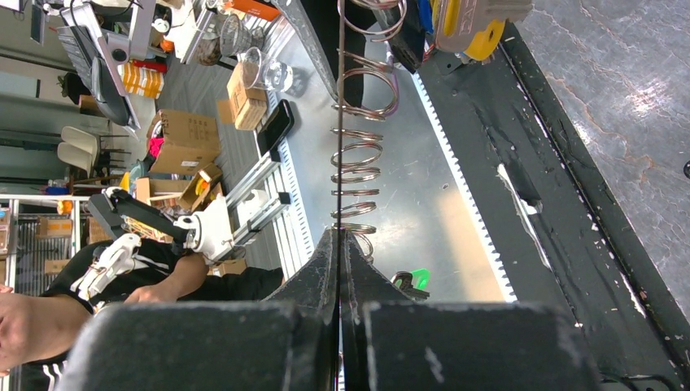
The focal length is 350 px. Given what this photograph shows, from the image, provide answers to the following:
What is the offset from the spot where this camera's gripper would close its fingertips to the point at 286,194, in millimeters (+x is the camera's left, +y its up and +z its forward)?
(126, 22, 632)

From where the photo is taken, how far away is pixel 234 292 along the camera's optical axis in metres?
1.076

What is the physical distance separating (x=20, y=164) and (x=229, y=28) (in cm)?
533.5

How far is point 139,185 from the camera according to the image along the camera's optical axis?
303.6 centimetres

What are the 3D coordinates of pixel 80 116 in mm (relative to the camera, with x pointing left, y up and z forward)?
(3786, 1152, 4990)

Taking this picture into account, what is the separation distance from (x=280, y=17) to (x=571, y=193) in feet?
2.469

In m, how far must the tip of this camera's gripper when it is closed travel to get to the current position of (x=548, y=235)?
0.352

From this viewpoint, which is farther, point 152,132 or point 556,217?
point 152,132

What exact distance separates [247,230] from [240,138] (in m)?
1.951

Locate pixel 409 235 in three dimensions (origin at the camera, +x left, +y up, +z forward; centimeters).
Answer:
(-10.3, -6.2, 54.8)

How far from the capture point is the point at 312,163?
73.5cm

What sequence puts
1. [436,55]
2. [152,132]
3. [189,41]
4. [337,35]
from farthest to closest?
[152,132]
[189,41]
[436,55]
[337,35]

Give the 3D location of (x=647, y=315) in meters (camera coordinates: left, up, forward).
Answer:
(-0.297, -0.117, 0.340)

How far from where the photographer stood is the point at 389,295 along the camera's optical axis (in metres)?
0.082

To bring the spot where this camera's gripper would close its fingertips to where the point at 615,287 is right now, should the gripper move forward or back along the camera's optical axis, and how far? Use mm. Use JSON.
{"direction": "forward", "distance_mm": 208}

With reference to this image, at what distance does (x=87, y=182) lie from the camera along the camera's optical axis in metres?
4.904

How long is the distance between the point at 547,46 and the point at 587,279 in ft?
0.894

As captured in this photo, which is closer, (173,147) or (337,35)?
(337,35)

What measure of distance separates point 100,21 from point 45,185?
18.067 feet

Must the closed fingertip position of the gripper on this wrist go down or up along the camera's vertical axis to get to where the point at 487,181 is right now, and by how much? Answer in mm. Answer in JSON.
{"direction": "up", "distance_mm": 37}

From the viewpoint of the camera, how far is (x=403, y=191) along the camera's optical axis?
1.838ft

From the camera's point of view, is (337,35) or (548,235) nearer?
(337,35)

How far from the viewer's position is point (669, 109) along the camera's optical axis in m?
0.335

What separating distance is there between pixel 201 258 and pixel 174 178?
2.470 m

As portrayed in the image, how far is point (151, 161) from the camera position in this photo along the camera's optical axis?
9.718 ft

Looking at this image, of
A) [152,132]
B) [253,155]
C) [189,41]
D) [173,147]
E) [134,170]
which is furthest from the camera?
[134,170]

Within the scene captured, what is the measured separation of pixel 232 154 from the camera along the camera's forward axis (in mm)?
2777
